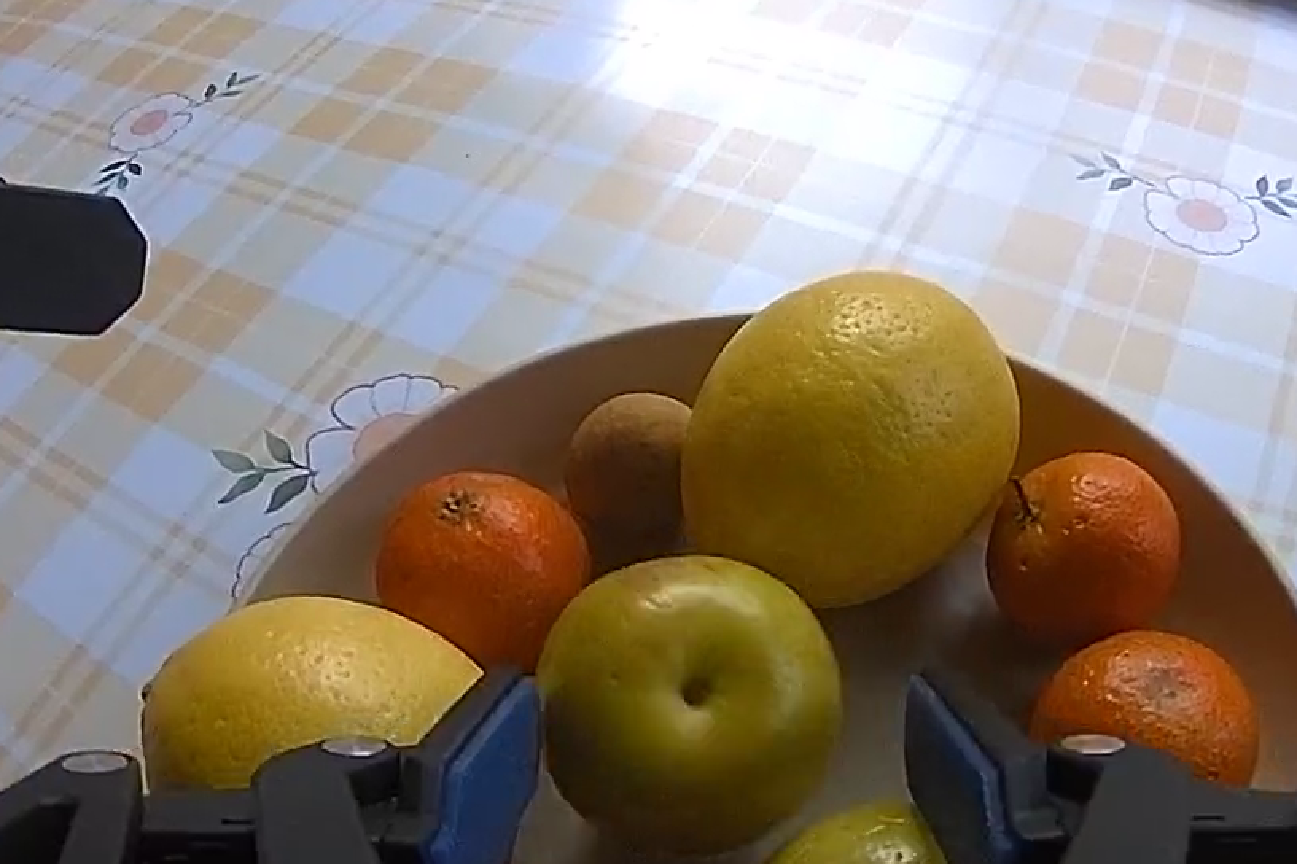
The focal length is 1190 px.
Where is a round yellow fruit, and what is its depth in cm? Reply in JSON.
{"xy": [850, 430], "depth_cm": 19.1}
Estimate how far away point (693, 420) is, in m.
0.21
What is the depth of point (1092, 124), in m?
0.32
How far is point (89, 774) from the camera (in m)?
0.08
